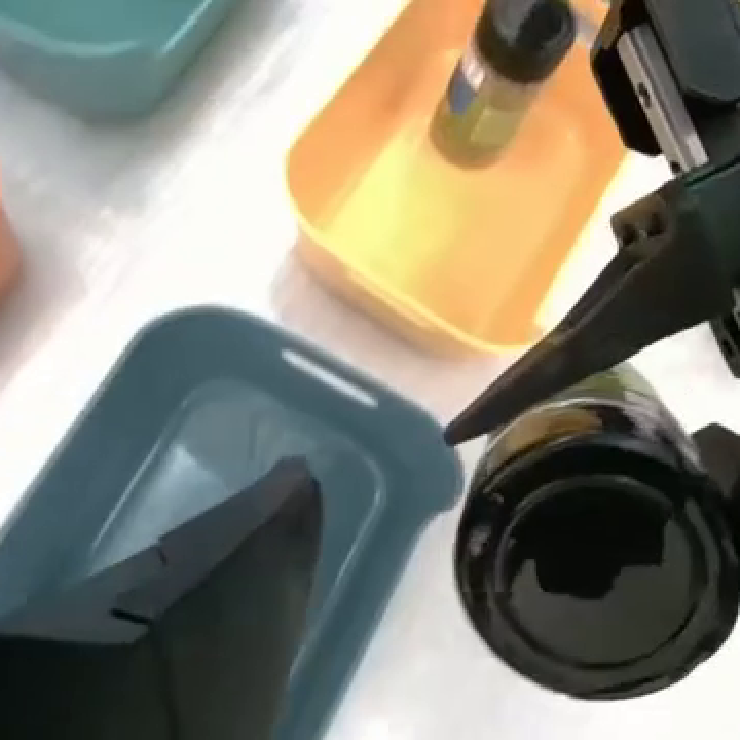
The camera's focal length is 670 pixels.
**If paint floods the photo upward from the bottom, does the dark lid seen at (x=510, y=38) stay clear of it longer than the dark-lidded thyme jar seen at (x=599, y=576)?**
Yes

**Cropping away the lower part of the picture bit by bit, which of the dark lid or the dark-lidded thyme jar is the last to remain?**
The dark lid

**Moving at the same steady speed straight from the camera, which could the gripper reach last, the dark lid or the dark-lidded thyme jar?**
The dark lid

